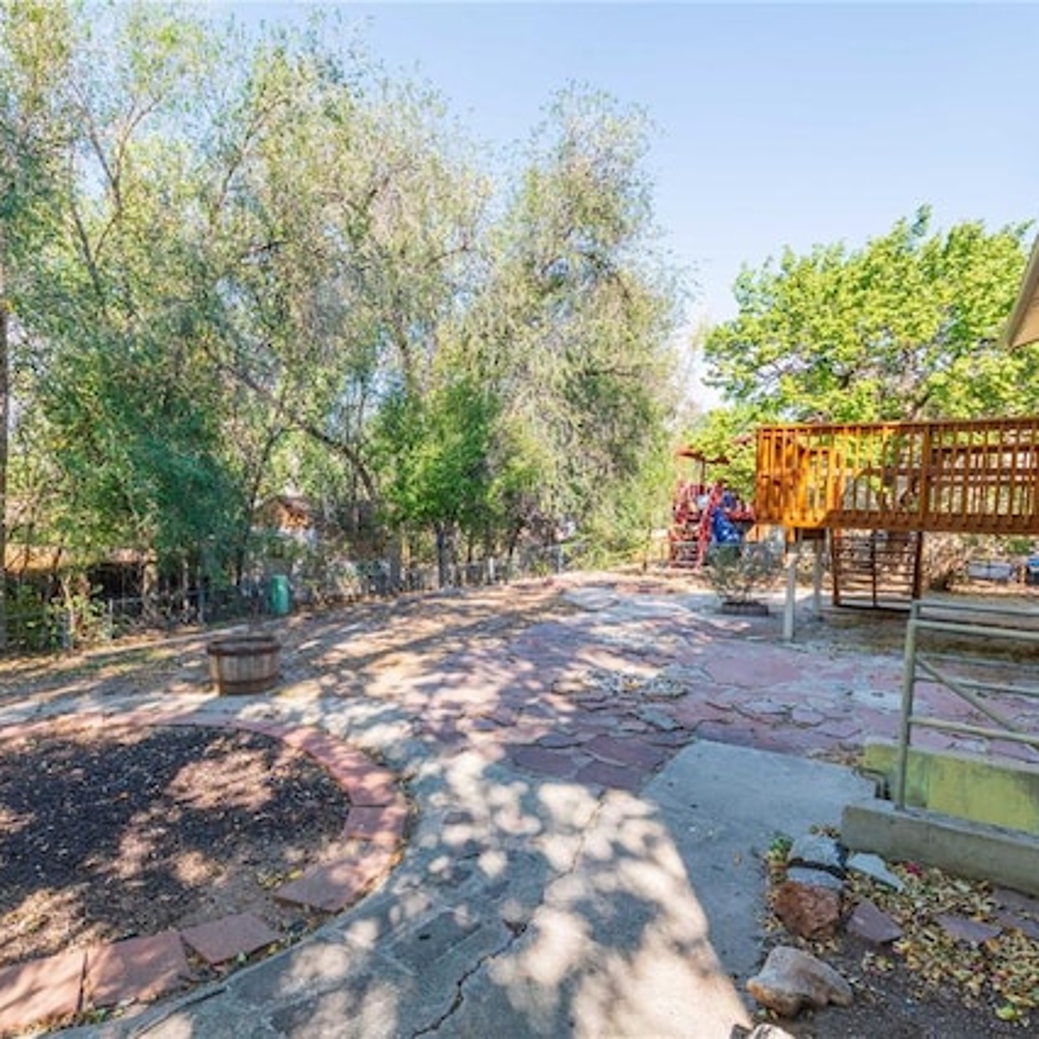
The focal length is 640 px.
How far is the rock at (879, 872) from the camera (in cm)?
267.0
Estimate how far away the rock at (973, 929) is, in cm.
233.6
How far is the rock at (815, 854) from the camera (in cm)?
270.8
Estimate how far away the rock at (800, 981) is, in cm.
203.3
